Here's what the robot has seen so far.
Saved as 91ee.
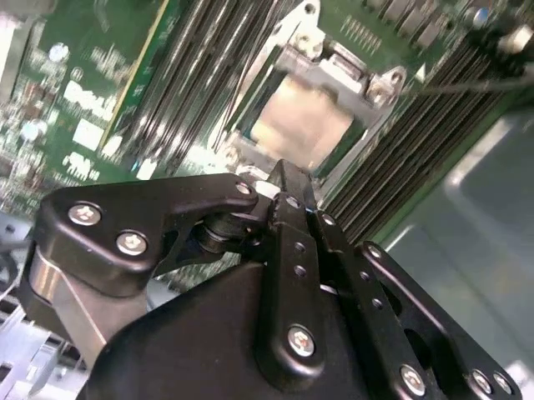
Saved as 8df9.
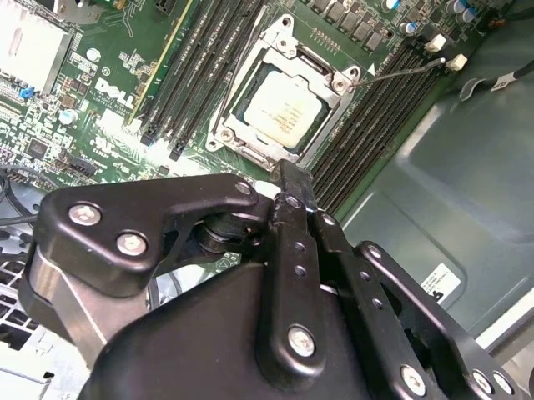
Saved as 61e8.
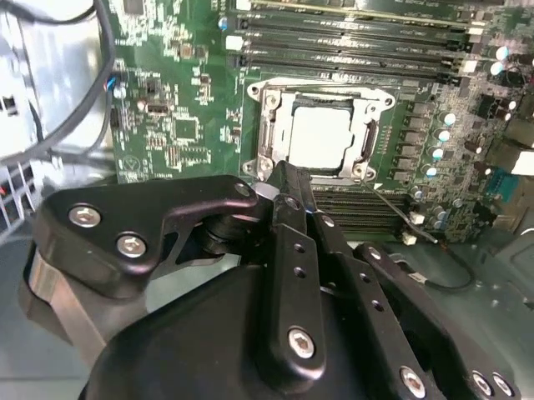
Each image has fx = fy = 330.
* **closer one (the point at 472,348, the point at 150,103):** The point at 472,348.
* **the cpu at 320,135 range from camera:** 23.2 cm.
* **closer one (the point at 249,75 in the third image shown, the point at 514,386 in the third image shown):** The point at 514,386 in the third image shown.
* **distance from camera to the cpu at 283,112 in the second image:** 22.6 cm.
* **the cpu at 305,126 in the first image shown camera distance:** 17.5 cm.
